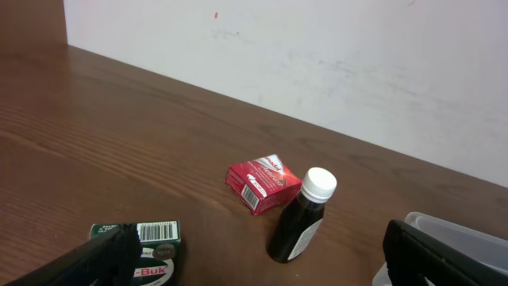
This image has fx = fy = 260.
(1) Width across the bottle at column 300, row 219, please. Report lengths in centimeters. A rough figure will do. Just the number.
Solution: 4
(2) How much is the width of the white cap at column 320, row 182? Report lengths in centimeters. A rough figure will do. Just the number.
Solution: 3
